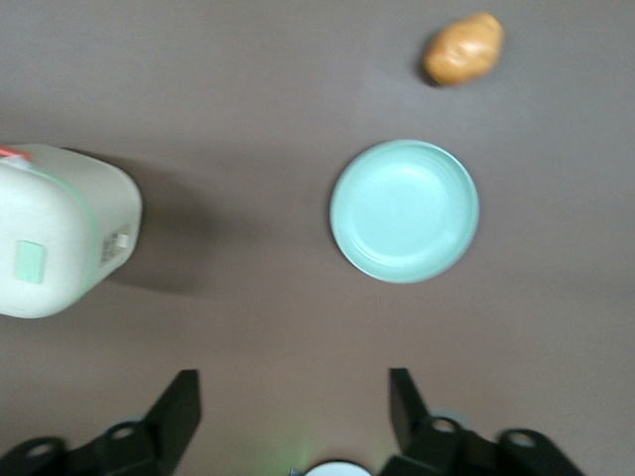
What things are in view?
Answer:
A turquoise plate, a potato-like object, a white appliance, part of a white round object and black gripper fingers are in view.
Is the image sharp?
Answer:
No, slightly blurry
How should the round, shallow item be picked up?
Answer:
Grip it by the rim
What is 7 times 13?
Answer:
It's 91
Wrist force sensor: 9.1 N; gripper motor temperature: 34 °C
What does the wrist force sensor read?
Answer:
The wrist force sensor reads 9.1 N.
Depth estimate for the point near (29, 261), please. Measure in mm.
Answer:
It's 382 mm away.
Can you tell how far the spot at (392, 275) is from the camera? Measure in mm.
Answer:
Estimated at 559 mm.
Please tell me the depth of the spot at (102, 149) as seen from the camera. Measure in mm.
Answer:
Looks like 525 mm.
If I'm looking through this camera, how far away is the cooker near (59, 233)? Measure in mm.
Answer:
380 mm or so.
